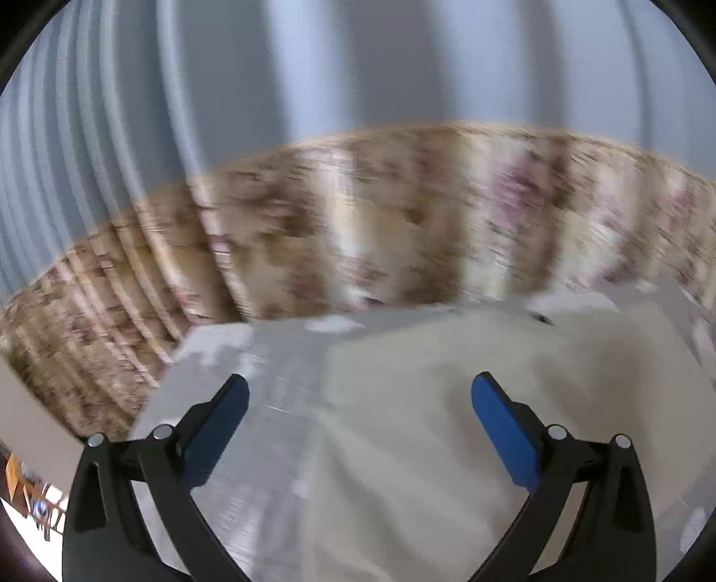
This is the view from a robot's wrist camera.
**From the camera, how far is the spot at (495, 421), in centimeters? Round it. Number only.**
9

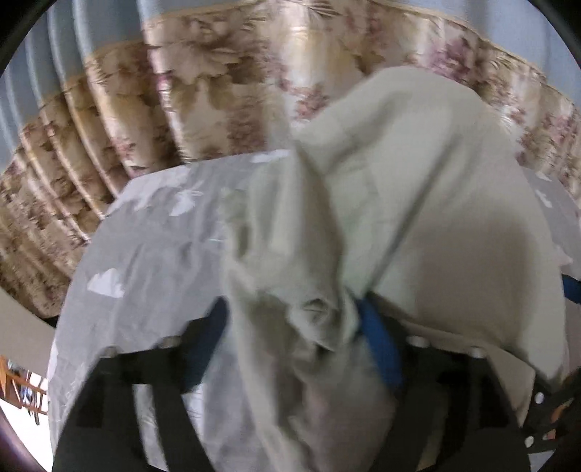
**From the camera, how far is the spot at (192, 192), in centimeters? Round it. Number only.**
26

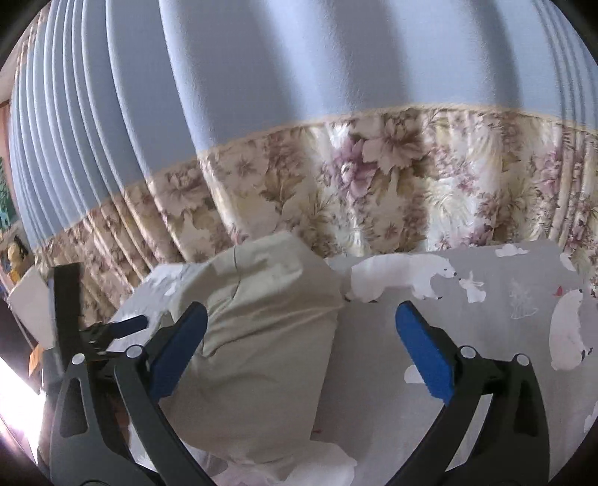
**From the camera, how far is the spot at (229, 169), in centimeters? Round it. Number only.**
40

